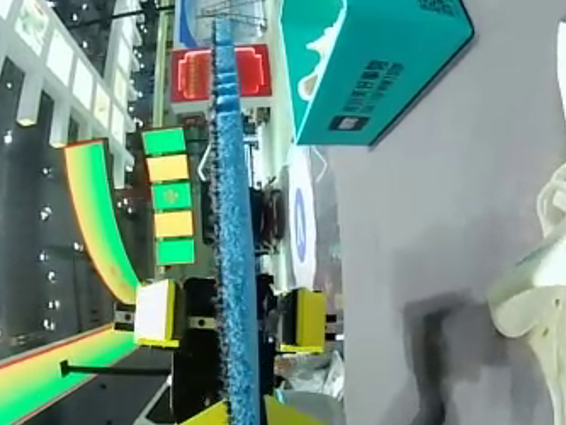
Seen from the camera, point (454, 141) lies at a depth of 377 mm.
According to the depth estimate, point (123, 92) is 8277 mm from the camera.
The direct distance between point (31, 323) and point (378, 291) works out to 7354 mm.
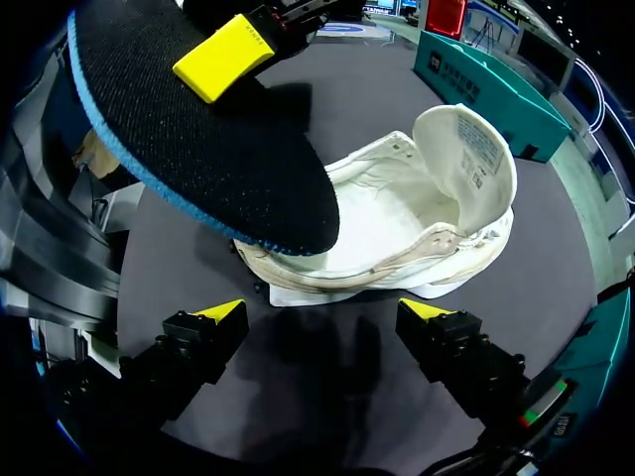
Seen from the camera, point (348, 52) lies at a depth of 507 mm.
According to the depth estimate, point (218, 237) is 225 mm from the camera.
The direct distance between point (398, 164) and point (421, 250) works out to 75 mm.
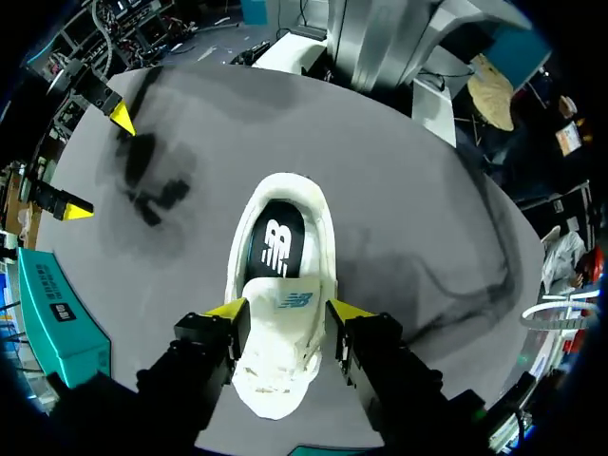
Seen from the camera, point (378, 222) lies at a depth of 256 mm.
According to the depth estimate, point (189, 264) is 244 mm from the camera.
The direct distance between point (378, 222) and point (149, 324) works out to 378 mm.
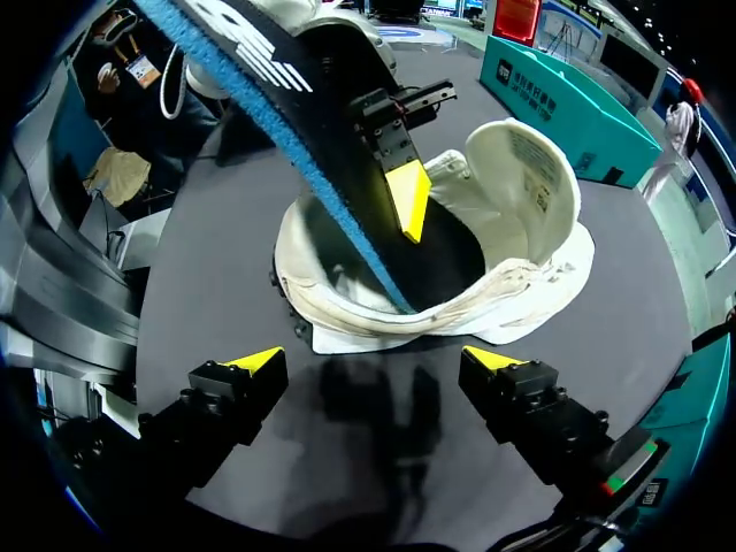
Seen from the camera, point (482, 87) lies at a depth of 424 mm.
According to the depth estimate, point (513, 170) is 111 mm from the camera.
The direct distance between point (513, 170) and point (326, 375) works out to 197 mm.
